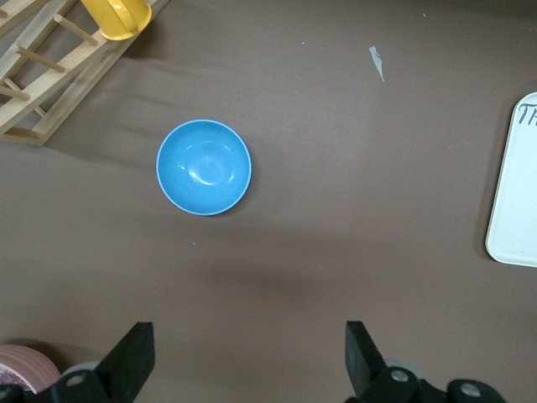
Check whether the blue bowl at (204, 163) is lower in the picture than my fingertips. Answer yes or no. no
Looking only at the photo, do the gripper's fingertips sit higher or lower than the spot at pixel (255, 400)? higher
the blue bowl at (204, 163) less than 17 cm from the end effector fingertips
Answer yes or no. no
